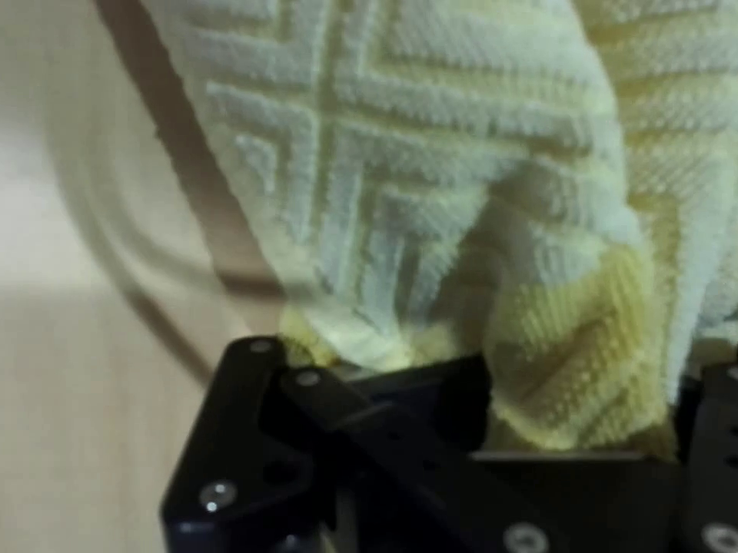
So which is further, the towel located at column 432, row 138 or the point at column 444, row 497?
the towel located at column 432, row 138
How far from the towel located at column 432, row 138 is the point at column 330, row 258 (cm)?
3.5 cm
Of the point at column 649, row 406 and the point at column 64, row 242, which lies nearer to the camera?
the point at column 649, row 406
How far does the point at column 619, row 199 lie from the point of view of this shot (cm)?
10.9 cm
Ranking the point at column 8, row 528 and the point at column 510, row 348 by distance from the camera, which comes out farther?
the point at column 8, row 528
